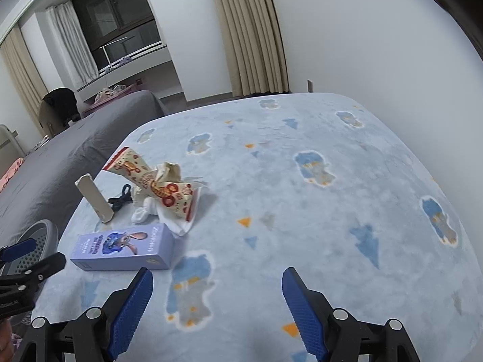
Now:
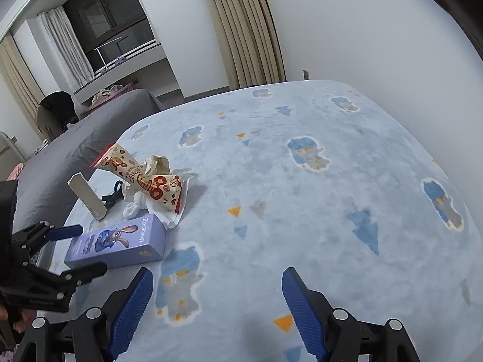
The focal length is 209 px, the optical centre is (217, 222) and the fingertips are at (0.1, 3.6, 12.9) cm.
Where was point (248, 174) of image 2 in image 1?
[257, 186]
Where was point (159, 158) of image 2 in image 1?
[172, 165]
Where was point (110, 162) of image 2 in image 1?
[123, 167]
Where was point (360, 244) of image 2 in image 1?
[362, 257]
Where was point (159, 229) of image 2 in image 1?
[168, 239]
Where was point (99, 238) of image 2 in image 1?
[107, 239]
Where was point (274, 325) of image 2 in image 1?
[282, 331]
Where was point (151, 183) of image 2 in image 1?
[163, 190]
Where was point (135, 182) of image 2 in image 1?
[149, 188]
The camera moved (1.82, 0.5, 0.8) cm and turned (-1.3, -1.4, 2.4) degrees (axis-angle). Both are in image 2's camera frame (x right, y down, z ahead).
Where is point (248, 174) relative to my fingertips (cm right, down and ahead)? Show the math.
Match in image 1: (257, 186)
Lens distortion: small
With the camera's turn undone = (257, 186) rotated by (1.3, 1.4, -2.4) degrees = (261, 179)
Shift in x = 261 − 248 = 13 px
Pixels from centre = 261 − 217 = 44 px
Depth = (focal length × move right − pixels from centre × move ahead) ÷ shift = (209 × 1.82 − 44 × 0.8) ÷ 13 = (380.38 − 35.2) ÷ 13 = 345.18 ÷ 13 = 26.6 cm
Right of the camera ≈ 4.0 cm
Down from the camera ≈ -6.3 cm
Offset = (right, down, depth) − fingertips = (4.0, -6.3, 26.6) − (0.1, 3.6, 12.9) = (3.9, -9.9, 13.7) cm
Would closing now pinch that exact spot? no
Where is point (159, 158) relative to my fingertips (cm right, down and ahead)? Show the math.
Match in image 1: (172, 165)
Lens distortion: small
With the camera's turn undone = (172, 165) rotated by (1.3, 1.4, -2.4) degrees = (175, 162)
Shift in x = 175 − 159 = 16 px
Pixels from centre = 175 − 217 = -42 px
Depth = (focal length × move right − pixels from centre × move ahead) ÷ shift = (209 × 1.82 − (-42) × 0.8) ÷ 16 = (380.38 − (-33.6)) ÷ 16 = 413.98 ÷ 16 = 25.9 cm
Right of the camera ≈ -7.6 cm
Down from the camera ≈ -8.5 cm
Offset = (right, down, depth) − fingertips = (-7.6, -8.5, 25.9) − (0.1, 3.6, 12.9) = (-7.7, -12.1, 13.0) cm
Would closing now pinch that exact spot? no
